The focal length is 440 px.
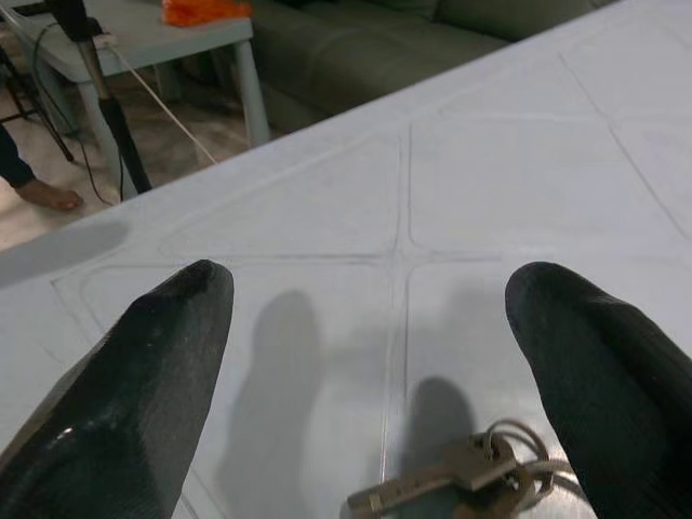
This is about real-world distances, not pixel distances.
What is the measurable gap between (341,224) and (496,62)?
0.210 meters

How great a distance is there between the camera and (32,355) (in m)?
0.125

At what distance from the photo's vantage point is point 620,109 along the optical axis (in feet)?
0.840

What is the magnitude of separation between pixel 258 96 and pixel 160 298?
1381 millimetres

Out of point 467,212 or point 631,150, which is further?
point 631,150

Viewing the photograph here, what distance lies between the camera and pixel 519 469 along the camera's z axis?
0.104 meters

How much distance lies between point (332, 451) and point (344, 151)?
142mm

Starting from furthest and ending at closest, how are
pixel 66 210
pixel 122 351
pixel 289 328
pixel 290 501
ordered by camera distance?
pixel 66 210
pixel 289 328
pixel 290 501
pixel 122 351

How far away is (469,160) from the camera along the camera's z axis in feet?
0.689

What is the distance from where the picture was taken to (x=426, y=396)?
0.395 ft

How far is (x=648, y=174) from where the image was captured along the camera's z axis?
205mm

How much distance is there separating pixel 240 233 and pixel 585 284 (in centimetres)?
12.1

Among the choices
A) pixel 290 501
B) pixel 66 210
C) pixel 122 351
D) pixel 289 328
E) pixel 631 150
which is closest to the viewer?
pixel 122 351

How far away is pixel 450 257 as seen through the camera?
0.527ft

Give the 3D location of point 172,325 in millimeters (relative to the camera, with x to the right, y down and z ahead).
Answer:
(-27, 12, 69)

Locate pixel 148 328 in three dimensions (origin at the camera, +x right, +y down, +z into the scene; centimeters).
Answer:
(-3.0, 1.2, 6.7)

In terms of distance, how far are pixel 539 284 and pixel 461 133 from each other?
0.157 m

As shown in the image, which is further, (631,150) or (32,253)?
(631,150)

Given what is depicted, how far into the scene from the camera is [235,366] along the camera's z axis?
0.414 feet

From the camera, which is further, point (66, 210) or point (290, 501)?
point (66, 210)

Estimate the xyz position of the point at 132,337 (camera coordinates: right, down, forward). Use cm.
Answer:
(-3.1, 1.3, 6.5)

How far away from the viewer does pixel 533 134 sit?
232 mm
